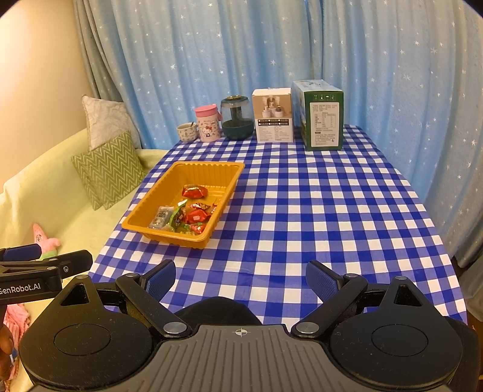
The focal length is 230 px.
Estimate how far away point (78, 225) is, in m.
1.11
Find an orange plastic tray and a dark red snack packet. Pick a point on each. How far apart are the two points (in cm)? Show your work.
Orange plastic tray: at (219, 177), depth ~ 60.9 cm
Dark red snack packet: at (190, 191), depth ~ 57.8 cm
Difference in the image plane ~ 8.2 cm
Depth difference = 60.9 - 57.8 = 3.1 cm
Total distance = sqrt(difference in the image plane**2 + depth difference**2) = sqrt(8.2**2 + 3.1**2) = 8.8 cm
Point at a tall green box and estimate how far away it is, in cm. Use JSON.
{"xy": [317, 102], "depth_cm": 60.0}
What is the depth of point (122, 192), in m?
1.29
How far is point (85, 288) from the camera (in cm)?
6.8
